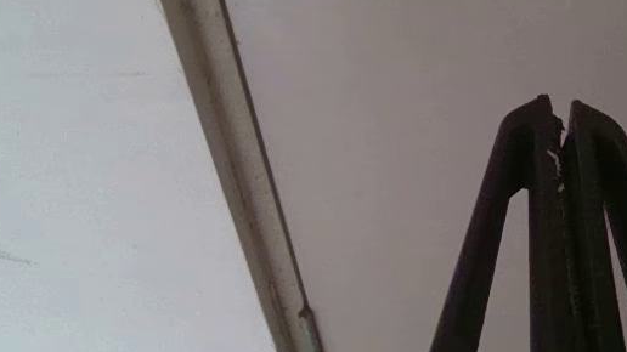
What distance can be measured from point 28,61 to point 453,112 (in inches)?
12.87

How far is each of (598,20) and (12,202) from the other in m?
0.526

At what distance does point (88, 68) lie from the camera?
0.648 m

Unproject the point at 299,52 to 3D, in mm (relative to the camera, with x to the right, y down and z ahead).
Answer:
(-9, -98, 641)

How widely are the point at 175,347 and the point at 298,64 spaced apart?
37.7 centimetres

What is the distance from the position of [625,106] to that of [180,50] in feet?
1.160

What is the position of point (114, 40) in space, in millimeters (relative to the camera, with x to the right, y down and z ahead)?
(-141, -101, 626)

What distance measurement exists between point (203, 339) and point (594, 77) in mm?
489

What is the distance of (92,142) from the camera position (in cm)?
69.8

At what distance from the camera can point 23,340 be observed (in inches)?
35.68

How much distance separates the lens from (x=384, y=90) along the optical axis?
2.134 feet

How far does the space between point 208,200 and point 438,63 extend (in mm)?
239

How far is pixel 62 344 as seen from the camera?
0.901 m

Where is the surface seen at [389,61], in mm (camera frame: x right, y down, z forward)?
(61, -92, 631)

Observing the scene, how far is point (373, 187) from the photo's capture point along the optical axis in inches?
28.57

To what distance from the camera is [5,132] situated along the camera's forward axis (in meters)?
0.707

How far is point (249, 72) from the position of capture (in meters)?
0.662

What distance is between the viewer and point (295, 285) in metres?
0.834
